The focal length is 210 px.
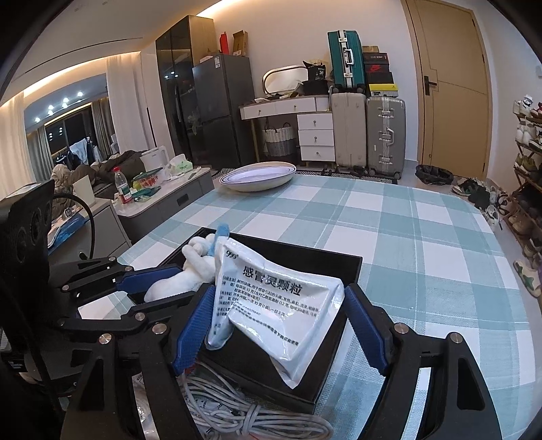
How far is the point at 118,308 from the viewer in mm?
221

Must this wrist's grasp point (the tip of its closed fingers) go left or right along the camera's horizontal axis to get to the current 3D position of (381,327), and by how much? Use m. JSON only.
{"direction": "right", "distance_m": 0.042}

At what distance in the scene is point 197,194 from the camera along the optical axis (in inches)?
43.09

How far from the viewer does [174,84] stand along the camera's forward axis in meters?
2.06

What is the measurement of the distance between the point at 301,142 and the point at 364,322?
6.697 feet

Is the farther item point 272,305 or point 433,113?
point 433,113

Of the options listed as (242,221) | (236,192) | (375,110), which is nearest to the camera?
(242,221)

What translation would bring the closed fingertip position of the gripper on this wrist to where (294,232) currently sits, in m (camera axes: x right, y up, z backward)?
(0.020, 0.041, -0.207)

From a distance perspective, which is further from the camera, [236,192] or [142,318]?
[236,192]

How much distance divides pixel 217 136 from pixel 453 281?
2540 mm

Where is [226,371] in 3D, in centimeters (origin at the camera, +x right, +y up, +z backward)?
(-3.3, -8.3, -10.4)

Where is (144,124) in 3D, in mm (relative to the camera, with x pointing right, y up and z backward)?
(-2328, 1880, -2606)

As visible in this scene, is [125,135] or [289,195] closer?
[289,195]

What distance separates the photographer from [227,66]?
5.499ft

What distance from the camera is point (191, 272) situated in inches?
5.98

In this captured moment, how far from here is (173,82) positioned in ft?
6.72

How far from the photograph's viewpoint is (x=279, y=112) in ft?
5.88

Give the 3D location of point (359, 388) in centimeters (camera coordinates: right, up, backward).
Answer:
(6.6, -12.9, -13.0)

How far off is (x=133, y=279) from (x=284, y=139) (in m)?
2.10

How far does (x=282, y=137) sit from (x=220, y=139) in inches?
30.71

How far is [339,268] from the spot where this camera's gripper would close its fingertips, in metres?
0.06

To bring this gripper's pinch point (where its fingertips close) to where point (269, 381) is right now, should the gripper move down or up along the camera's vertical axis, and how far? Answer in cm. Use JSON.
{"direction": "down", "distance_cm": 4.4}

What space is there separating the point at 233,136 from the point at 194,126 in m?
0.74

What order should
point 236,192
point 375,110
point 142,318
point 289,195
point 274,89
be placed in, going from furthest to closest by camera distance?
1. point 274,89
2. point 375,110
3. point 236,192
4. point 289,195
5. point 142,318

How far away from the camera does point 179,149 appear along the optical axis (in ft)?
8.98

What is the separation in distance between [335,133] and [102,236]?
186.2cm

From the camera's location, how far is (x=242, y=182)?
0.45 m
